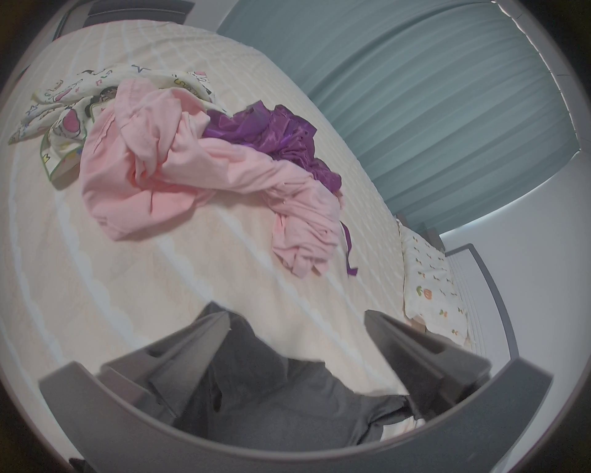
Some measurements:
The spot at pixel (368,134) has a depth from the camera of 1046 millimeters.
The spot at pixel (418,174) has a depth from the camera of 1016 millimeters.
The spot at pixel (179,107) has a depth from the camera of 100 millimeters.
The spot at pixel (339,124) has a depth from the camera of 1110 millimeters.
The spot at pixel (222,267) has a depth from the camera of 160 millimeters.
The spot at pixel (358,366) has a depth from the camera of 233 millimeters.
